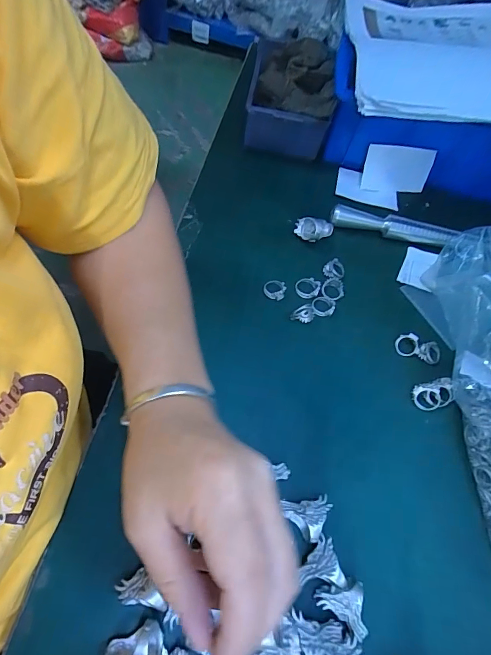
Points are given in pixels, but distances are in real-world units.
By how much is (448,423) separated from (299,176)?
30.7cm

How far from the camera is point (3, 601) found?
0.223m

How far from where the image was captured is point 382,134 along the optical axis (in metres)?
0.426

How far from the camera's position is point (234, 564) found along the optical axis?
0.133m

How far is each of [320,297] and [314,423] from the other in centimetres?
12.6

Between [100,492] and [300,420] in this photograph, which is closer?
[100,492]

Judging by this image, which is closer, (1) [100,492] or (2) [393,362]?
(1) [100,492]

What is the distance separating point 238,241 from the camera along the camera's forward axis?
16.05 inches

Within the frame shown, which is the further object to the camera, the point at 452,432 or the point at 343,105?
the point at 343,105

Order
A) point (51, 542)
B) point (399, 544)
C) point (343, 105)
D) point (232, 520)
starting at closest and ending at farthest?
point (232, 520)
point (51, 542)
point (399, 544)
point (343, 105)

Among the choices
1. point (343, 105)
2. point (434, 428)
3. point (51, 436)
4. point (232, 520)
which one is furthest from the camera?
point (343, 105)

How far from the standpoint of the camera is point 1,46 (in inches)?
5.41

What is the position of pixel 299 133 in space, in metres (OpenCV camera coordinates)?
(0.060, -0.217, 0.444)

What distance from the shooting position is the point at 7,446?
0.565 feet

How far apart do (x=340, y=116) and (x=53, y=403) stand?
1.327 feet

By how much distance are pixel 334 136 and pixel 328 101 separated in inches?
1.64

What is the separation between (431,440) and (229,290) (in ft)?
0.749

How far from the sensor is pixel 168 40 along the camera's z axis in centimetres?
206.7

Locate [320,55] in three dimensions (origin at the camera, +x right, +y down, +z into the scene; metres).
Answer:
(0.086, -0.315, 0.466)

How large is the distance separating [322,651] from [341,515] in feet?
0.302

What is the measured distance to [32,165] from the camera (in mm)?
168

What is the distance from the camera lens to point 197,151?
1.593 m

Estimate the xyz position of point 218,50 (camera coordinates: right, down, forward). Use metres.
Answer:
(-0.148, -1.426, 2.037)
